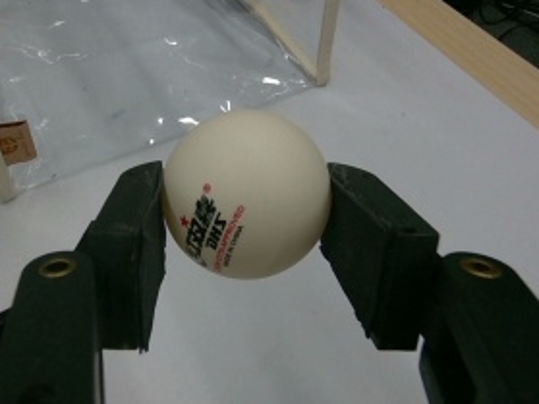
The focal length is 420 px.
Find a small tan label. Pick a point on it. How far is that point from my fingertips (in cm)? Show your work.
Where the fingertips would meet: at (243, 196), depth ≈ 11.2 cm
Small tan label: at (10, 142), depth ≈ 22.6 cm
Forward = object depth − fingertip depth = 22.6 − 11.2 = 11.4 cm
Right of the fingertips ≈ -11.7 cm
Down from the fingertips ≈ -2.2 cm
Distance = √(forward² + right² + down²) = √(11.4² + (-11.7)² + (-2.2)²) = 16.5 cm
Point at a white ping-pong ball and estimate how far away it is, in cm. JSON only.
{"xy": [246, 194], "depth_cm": 7.1}
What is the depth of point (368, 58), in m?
0.356
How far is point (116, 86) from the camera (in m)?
0.320
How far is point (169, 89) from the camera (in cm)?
32.1
